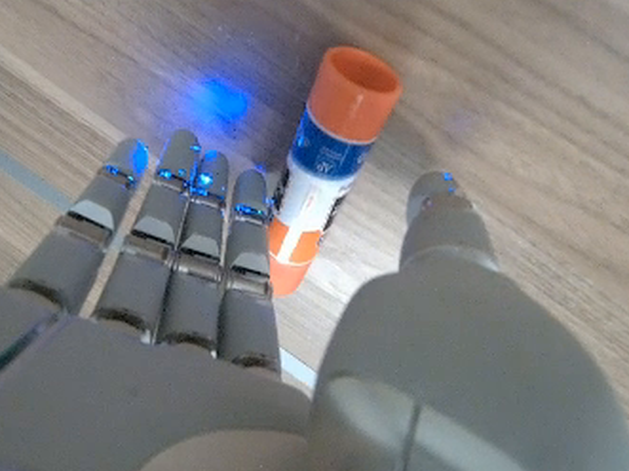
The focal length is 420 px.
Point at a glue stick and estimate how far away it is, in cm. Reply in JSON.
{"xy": [356, 92], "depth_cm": 12.8}
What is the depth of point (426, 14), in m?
0.132
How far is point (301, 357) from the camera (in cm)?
26.8
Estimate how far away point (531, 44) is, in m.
0.125
